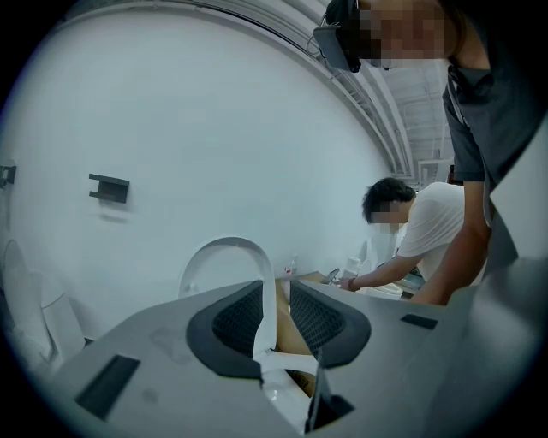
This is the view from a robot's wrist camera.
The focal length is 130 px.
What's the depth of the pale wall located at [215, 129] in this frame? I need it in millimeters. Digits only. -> 525
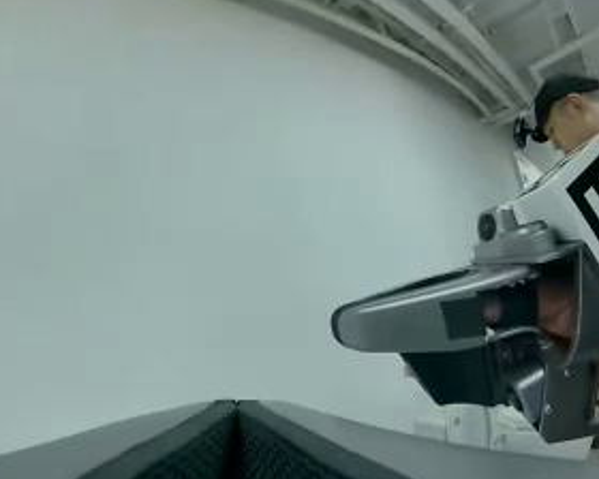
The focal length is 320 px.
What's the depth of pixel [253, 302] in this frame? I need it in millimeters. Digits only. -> 917
